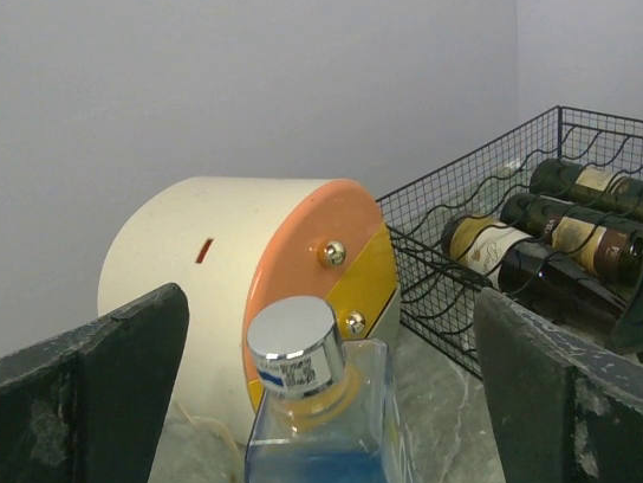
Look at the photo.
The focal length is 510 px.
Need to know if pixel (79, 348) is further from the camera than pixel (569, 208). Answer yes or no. no
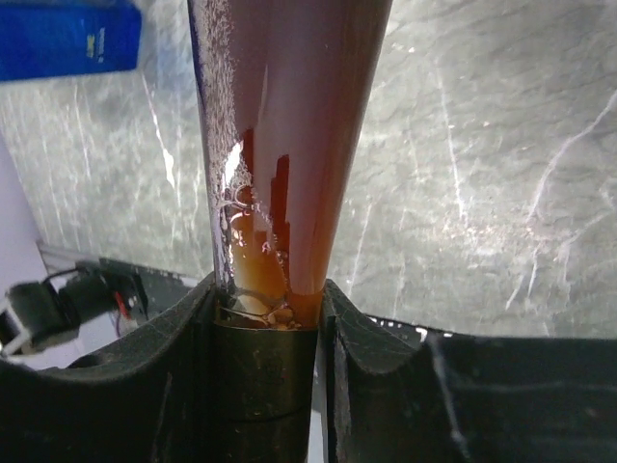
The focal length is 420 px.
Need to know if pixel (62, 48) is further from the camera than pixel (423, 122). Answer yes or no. yes
